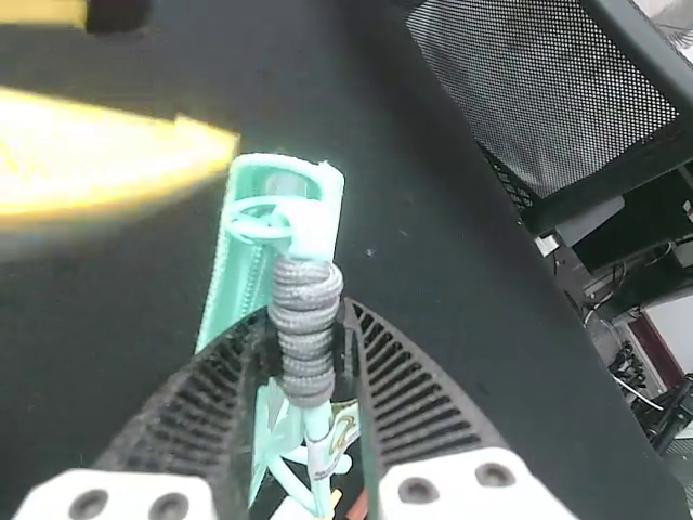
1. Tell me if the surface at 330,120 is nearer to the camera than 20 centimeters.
no
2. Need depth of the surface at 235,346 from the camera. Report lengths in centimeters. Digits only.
11.6
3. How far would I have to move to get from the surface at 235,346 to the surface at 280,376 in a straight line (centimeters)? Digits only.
1.8
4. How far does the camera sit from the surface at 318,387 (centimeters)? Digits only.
12.8
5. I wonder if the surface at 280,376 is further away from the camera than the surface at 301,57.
no
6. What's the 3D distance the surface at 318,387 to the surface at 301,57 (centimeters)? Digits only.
34.0
